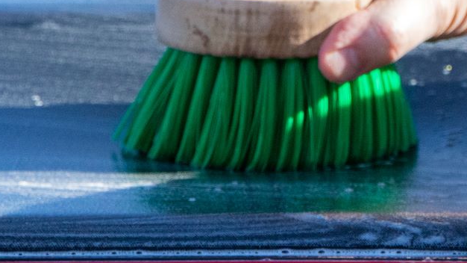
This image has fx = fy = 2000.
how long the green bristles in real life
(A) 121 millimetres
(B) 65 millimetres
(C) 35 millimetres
A
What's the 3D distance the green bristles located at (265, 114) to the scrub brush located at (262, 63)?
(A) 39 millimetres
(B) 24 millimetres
B
